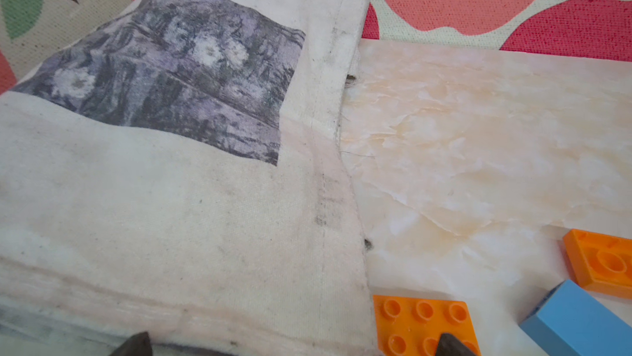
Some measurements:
Prompt: Can you see if the blue brick at 603,353 is left of the fingertips?
Response: no

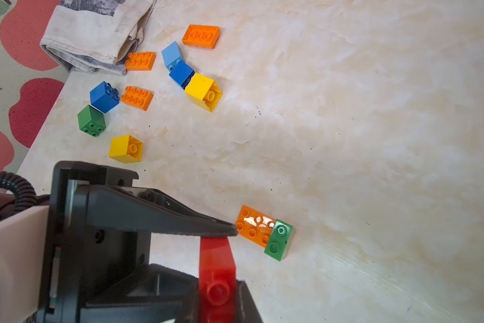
Prompt: Can you see if the orange brick at 201,36 is left of the fingertips?
Response: yes

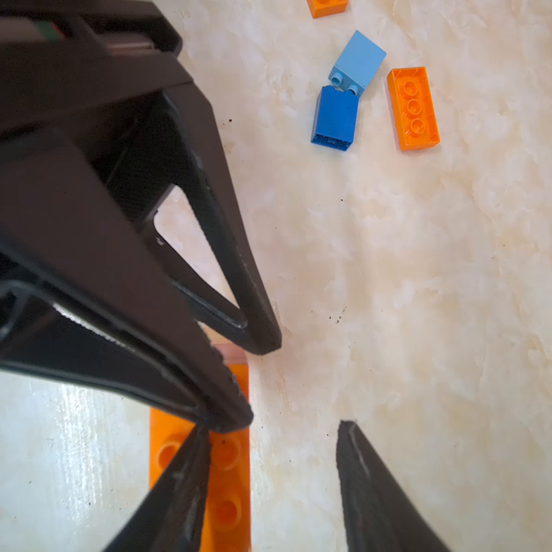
Prompt: Can you see if the orange brick at 408,81 is left of the fingertips?
Response: no

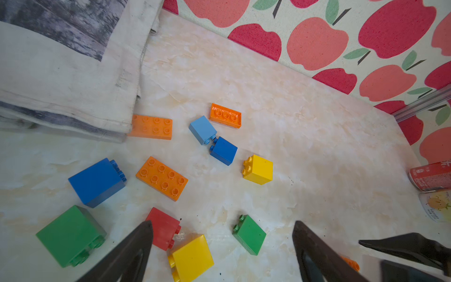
Prompt: Can you see if the yellow brick at 257,171 is left of the fingertips?
Response: no

